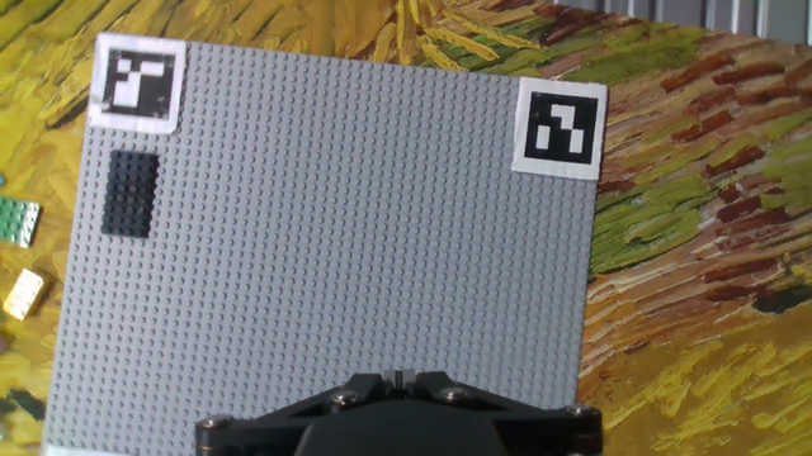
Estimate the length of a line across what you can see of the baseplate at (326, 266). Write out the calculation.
Actual size ≈ 37.8 cm
Edge pixels: (73, 239), (585, 294)
Size in the image = √((585 - 73)² + (294 - 239)²) = 515 px
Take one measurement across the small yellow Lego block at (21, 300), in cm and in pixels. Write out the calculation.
Actual size ≈ 3.6 cm
Edge pixels: (13, 316), (37, 273)
Size in the image = √((37 - 13)² + (316 - 273)²) = 49 px
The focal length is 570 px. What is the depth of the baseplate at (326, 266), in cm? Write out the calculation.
Depth = focal length · actual size / size in the image = 570 · 37.8 / 515 = 41.8 cm
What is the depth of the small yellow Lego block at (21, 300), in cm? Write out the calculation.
Depth = focal length · actual size / size in the image = 570 · 3.6 / 49 = 41.9 cm
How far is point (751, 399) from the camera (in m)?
0.418
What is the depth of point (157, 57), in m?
0.427
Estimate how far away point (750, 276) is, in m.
0.422
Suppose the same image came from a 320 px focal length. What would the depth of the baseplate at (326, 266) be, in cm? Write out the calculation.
Depth = focal length · actual size / size in the image = 320 · 37.8 / 515 = 23.5 cm
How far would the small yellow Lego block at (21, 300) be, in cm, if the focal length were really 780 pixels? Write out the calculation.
Depth = focal length · actual size / size in the image = 780 · 3.6 / 49 = 57.3 cm
